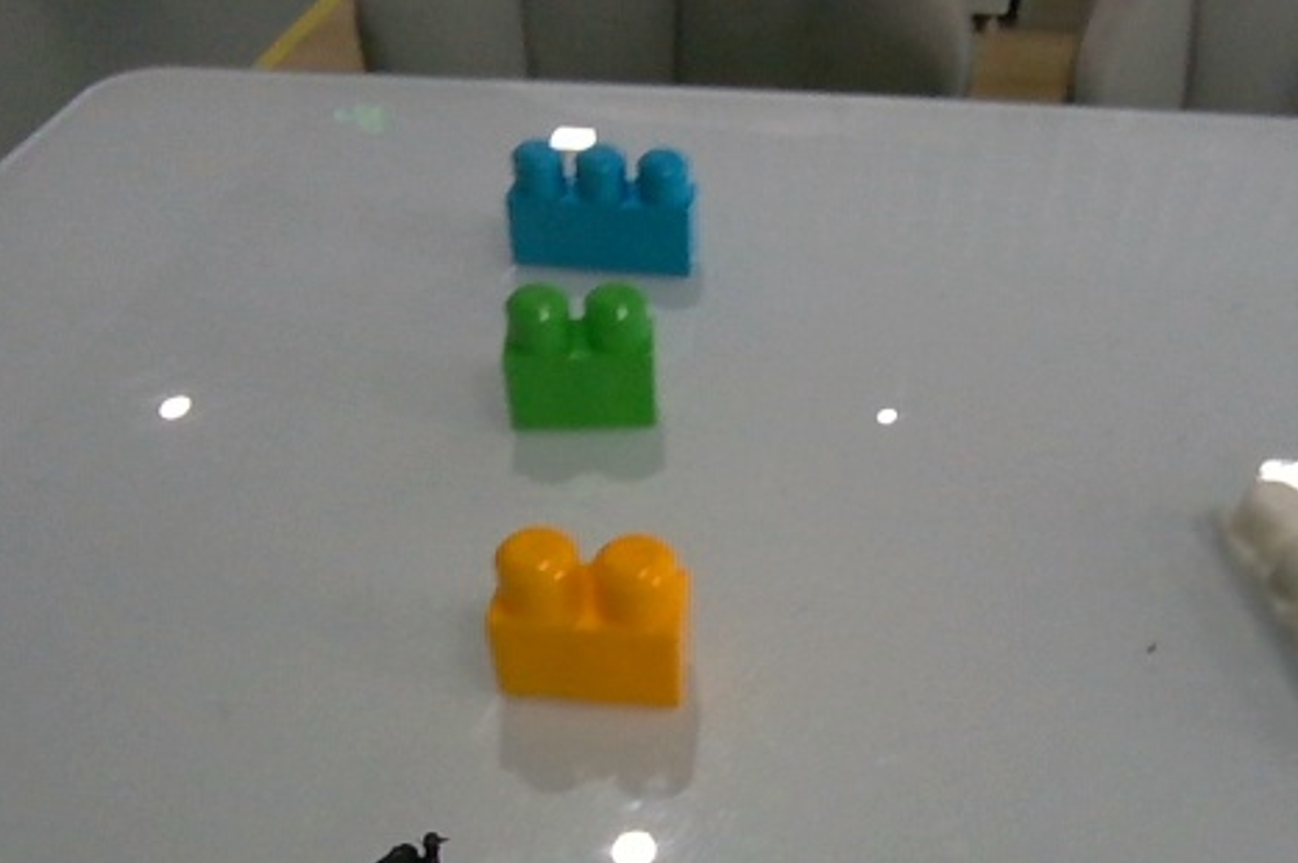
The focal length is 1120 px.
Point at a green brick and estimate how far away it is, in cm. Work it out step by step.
Position in the image: (575, 368)
Opposite edges: (502, 358), (650, 354)
Apparent size = √((650 − 502)² + (358 − 354)²) = 148 px
True size ≈ 6.2 cm
Depth = focal length × true size / apparent size = 1120 × 6.2 / 148 = 46.9 cm
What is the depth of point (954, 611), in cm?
42.7
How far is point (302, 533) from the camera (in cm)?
44.4
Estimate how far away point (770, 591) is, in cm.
42.9
